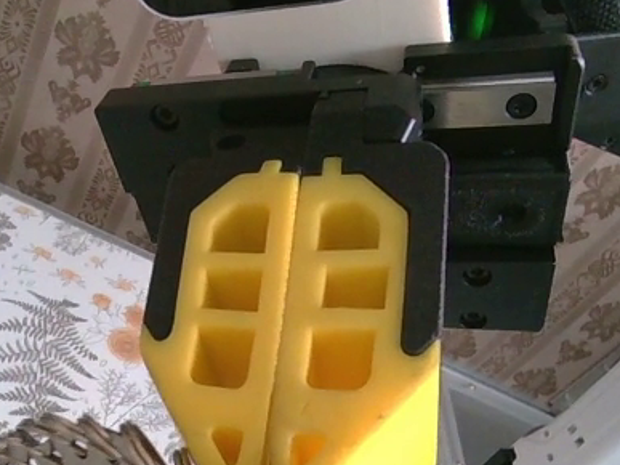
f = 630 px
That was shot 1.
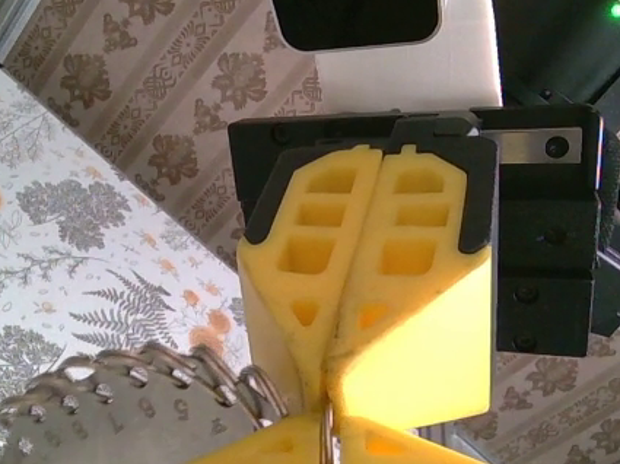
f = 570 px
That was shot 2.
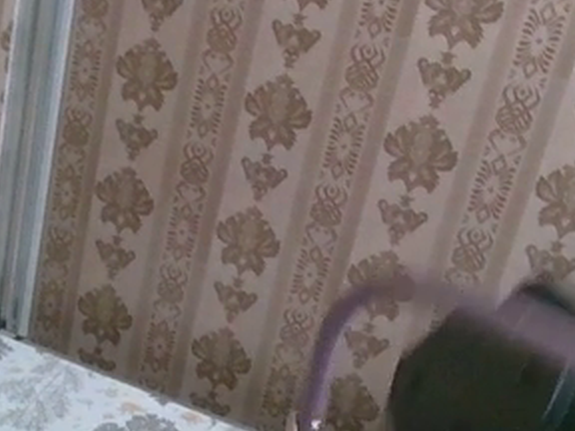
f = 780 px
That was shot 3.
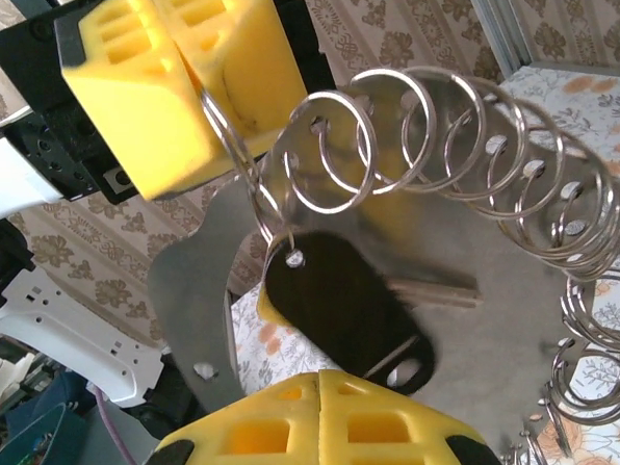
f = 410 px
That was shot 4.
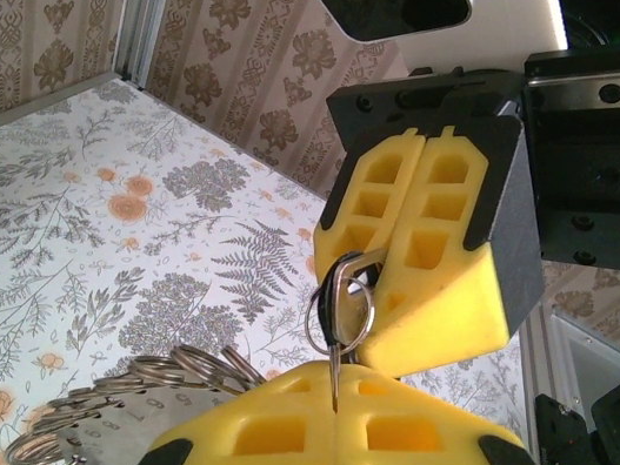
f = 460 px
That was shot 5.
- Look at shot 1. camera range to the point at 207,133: 13.8 centimeters
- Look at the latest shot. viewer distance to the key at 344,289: 10.4 centimeters
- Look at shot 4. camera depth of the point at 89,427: 81.6 centimeters
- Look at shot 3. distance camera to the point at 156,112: 78.4 centimeters
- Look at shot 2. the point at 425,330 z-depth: 9.6 centimeters
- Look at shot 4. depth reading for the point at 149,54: 8.5 centimeters
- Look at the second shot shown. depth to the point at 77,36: 68.1 centimeters
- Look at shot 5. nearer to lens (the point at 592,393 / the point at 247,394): the point at 247,394
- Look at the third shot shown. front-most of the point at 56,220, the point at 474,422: the point at 474,422
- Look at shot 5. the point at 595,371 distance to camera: 68.4 centimeters
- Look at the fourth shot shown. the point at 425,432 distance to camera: 6.4 centimeters
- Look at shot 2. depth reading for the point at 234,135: 16.3 centimeters
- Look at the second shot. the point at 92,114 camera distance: 71.8 centimeters
